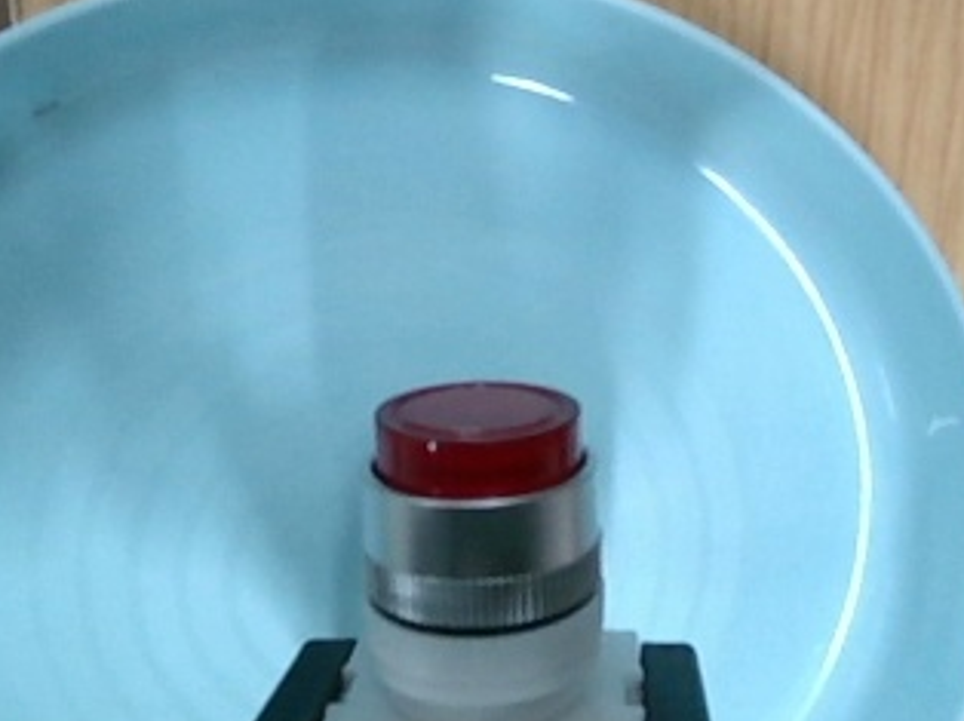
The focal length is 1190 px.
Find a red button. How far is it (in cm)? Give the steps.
Pixel: (468, 440)
Opposite edges: (379, 440), (578, 440)
Apparent span = 578 − 379 = 199 px
Actual span ≈ 2.2 cm
Depth = focal length × actual span / apparent span = 1190 × 2.2 / 199 = 13.2 cm
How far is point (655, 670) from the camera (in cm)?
15.0
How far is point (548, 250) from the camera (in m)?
0.167
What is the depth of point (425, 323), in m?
0.168
